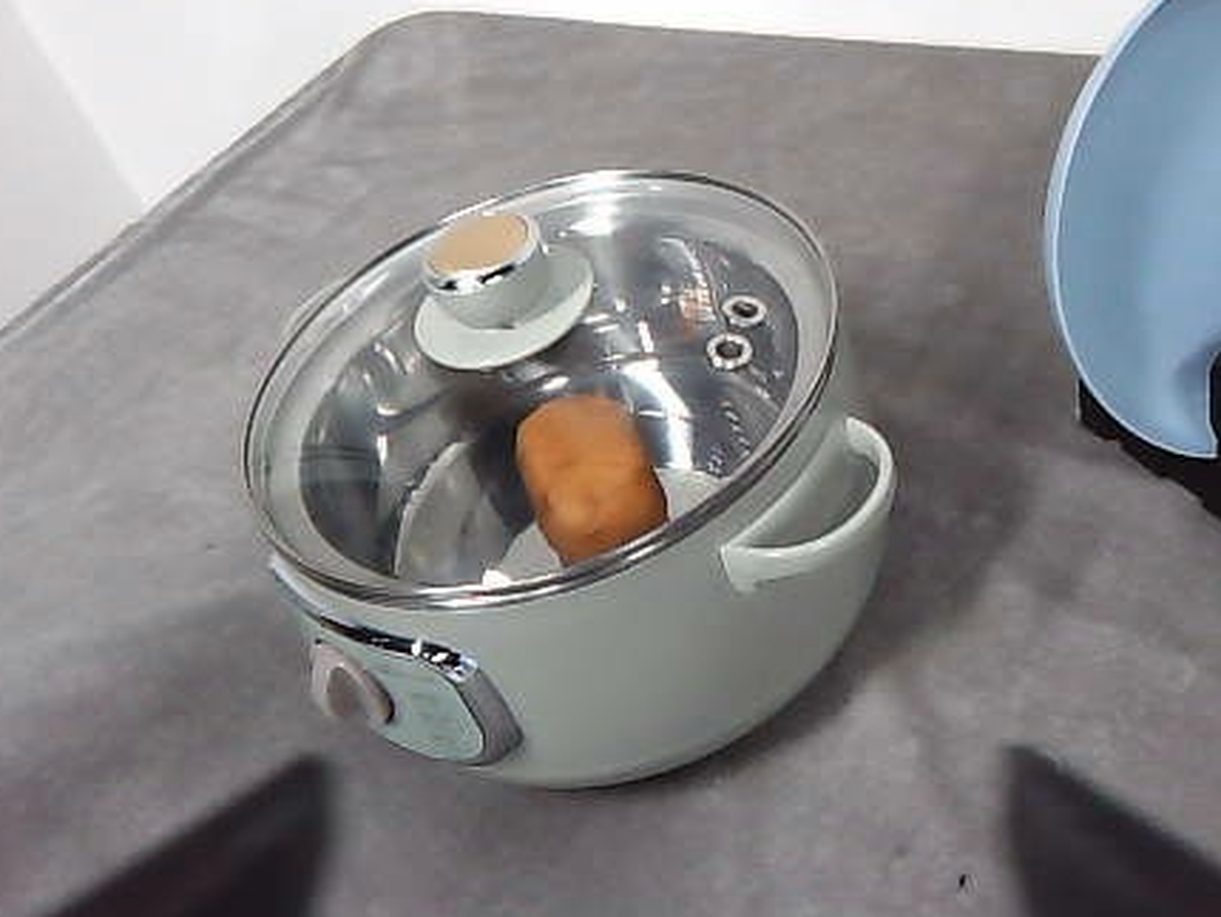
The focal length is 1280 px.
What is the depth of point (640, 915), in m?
0.476
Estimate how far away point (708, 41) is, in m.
0.937
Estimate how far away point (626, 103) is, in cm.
90.4
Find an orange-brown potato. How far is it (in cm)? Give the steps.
Pixel: (586, 467)
Opposite edges: (530, 496), (646, 449)
Size in the image = sqrt((646 - 530)**2 + (496 - 449)**2) = 125 px
Actual size ~ 5.0 cm
Distance = focal length * actual size / size in the image = 1280 * 5.0 / 125 = 51.2 cm
